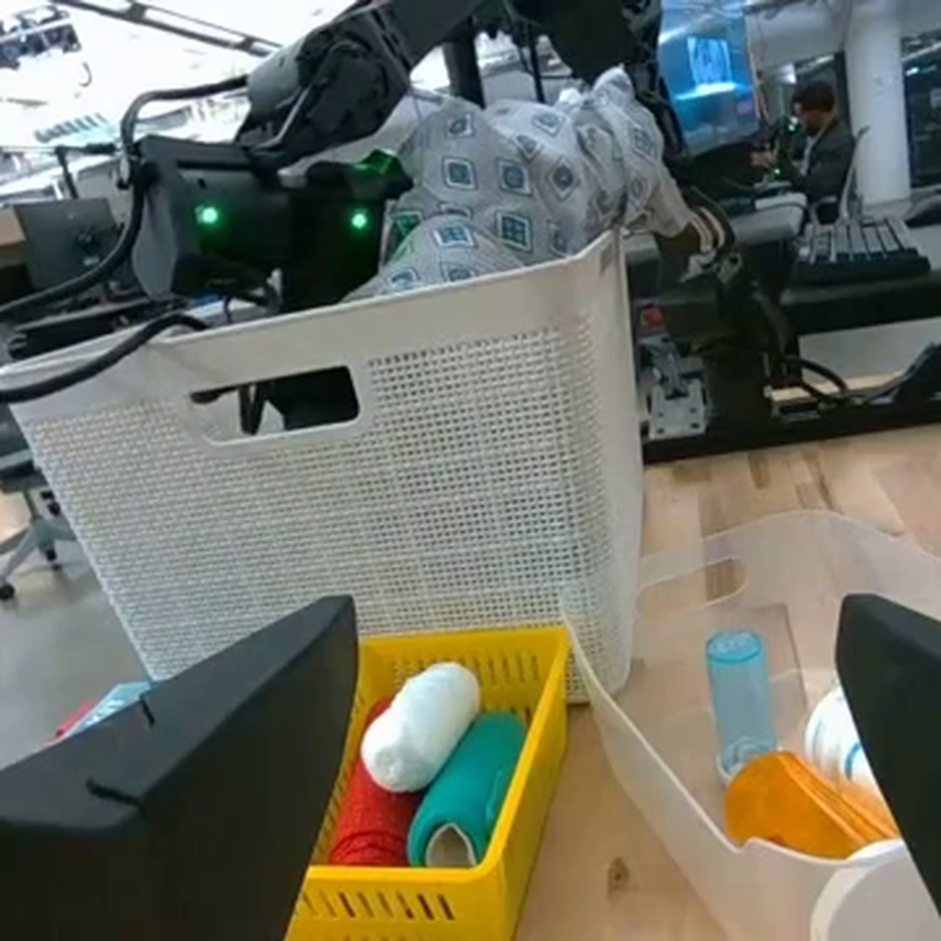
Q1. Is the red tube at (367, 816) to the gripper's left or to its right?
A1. Left

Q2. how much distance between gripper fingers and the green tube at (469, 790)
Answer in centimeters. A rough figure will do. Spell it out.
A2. Twenty-three centimetres

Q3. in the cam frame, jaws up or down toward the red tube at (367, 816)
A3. Down

